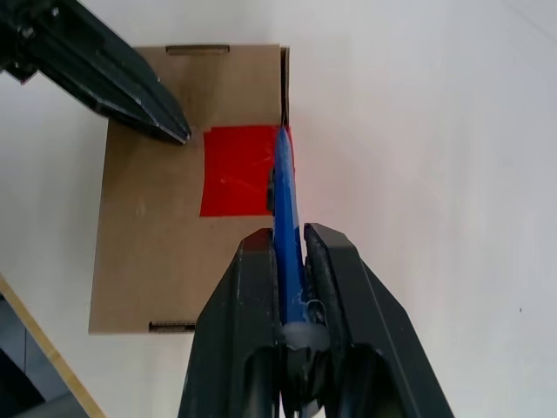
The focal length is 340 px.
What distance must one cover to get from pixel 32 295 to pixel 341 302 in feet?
0.747

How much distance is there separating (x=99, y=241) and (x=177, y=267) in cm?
3.7

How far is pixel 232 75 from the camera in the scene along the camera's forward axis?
17.2 centimetres

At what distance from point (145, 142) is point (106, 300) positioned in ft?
0.241

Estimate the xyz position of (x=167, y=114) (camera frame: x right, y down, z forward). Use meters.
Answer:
(-0.048, -0.043, 0.155)

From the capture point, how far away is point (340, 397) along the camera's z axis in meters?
0.060

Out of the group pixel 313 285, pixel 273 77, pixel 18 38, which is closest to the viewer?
pixel 313 285

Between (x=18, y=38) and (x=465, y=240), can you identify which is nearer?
(x=18, y=38)

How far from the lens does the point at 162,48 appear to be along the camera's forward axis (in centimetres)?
17.3

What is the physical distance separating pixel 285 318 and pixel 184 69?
0.486ft

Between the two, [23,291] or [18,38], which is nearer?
[18,38]

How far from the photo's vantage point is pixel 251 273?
0.069m

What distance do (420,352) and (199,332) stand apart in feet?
0.126

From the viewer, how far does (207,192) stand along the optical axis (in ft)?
0.516

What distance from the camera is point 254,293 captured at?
65 millimetres

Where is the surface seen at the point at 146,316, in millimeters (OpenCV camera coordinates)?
(-53, 45, 142)

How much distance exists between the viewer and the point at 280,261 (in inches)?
3.01

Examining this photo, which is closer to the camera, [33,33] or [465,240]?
[33,33]

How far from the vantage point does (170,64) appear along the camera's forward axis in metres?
0.172

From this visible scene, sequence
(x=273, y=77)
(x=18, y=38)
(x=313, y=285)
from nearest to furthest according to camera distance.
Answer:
(x=313, y=285), (x=18, y=38), (x=273, y=77)

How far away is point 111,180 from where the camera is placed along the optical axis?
0.158 metres

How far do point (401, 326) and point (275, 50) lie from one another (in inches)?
6.10

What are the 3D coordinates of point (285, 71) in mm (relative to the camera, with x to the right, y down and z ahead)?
(6, -70, 174)
